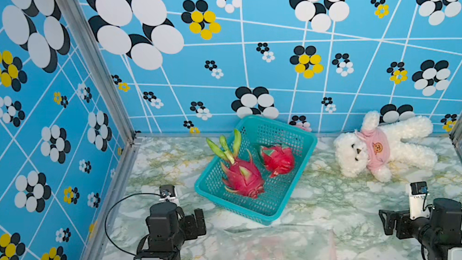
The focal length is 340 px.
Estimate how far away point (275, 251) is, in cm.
94.6
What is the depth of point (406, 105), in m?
1.175
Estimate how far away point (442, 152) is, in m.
1.175
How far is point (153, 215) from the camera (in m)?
0.700
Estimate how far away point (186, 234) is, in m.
0.845
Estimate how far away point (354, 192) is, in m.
1.078
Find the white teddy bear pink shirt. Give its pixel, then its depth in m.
(378, 144), 1.078 m
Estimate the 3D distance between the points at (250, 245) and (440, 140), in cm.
77.3
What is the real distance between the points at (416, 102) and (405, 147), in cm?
17.2
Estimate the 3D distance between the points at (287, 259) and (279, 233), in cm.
7.7
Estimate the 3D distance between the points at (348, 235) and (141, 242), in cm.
56.2
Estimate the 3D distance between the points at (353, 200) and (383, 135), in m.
0.232
